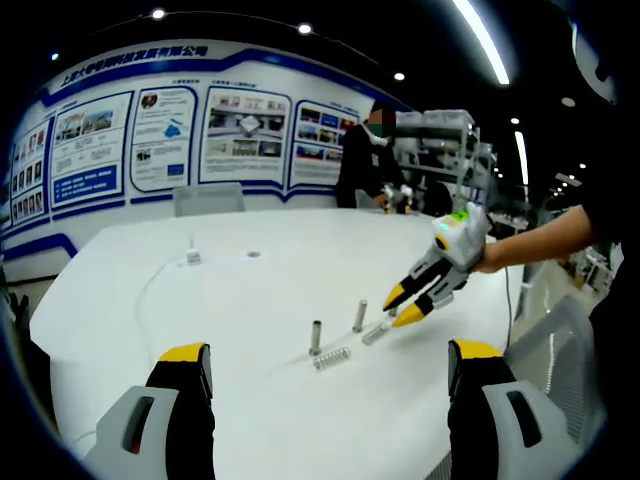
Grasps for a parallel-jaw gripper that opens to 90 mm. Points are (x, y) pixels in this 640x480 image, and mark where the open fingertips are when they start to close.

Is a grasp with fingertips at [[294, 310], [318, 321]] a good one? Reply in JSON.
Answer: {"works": false, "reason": "misses"}

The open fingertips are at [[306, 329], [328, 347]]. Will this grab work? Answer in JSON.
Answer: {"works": true}

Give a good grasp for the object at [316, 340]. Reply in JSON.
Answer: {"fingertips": [[305, 345], [324, 334]]}

